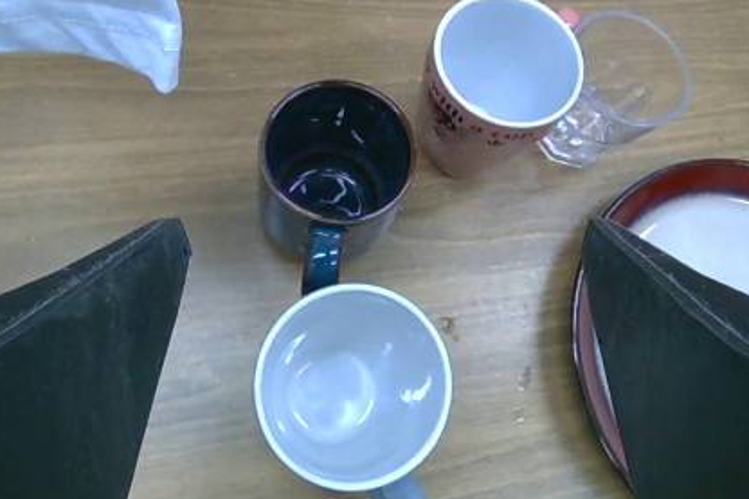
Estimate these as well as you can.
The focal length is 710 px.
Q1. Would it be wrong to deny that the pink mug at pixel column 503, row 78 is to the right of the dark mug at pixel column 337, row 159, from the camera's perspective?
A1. yes

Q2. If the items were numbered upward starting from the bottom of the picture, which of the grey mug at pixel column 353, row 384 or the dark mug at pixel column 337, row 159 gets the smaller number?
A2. the grey mug

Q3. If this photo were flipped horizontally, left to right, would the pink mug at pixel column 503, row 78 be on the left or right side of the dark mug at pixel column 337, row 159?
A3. left

